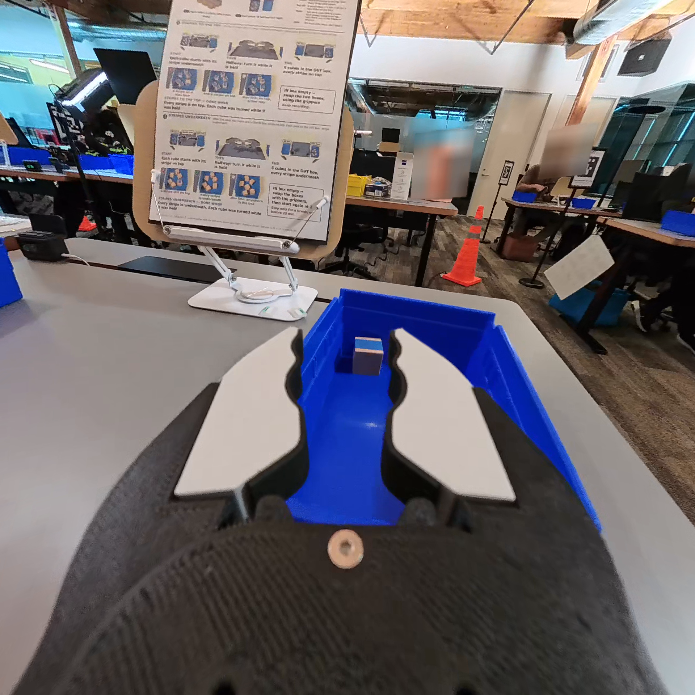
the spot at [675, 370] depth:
73.2 in.
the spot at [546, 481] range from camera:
2.6 in.
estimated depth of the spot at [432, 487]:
2.6 in.
